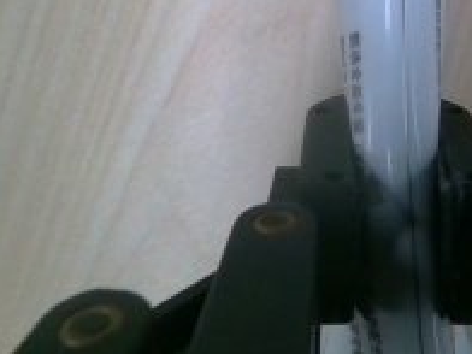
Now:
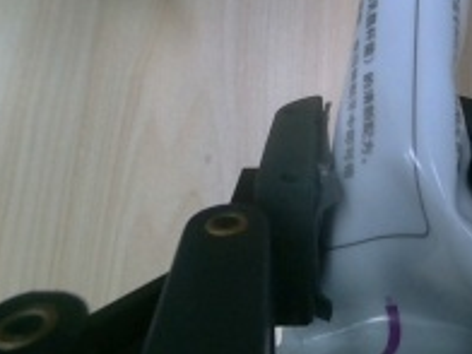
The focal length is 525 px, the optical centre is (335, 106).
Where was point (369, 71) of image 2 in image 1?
moved
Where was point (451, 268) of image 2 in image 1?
moved
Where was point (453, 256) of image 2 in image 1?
moved
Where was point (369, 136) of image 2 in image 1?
moved
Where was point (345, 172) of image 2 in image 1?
moved
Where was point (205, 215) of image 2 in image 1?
on the gripper
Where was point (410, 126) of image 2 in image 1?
moved
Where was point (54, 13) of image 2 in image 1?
out of view
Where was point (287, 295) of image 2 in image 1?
on the gripper
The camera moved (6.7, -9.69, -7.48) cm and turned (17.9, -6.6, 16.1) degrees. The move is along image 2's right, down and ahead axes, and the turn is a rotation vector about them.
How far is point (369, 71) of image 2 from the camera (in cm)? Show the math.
In image 1: it moved, so can't triangulate
Estimated depth ≈ 8.3 cm
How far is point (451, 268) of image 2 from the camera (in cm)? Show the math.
In image 1: it moved, so can't triangulate
Estimated depth ≈ 7.5 cm
